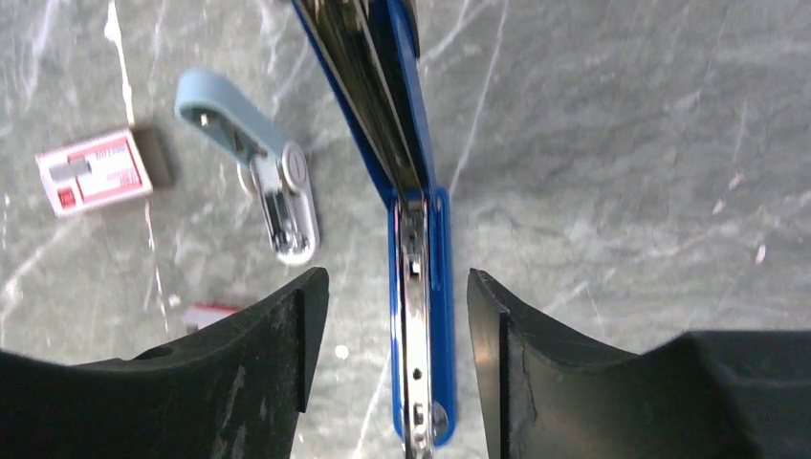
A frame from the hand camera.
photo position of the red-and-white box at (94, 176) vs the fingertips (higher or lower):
Higher
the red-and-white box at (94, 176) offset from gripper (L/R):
Left by 17.7 cm
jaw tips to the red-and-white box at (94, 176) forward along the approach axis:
9.1 cm
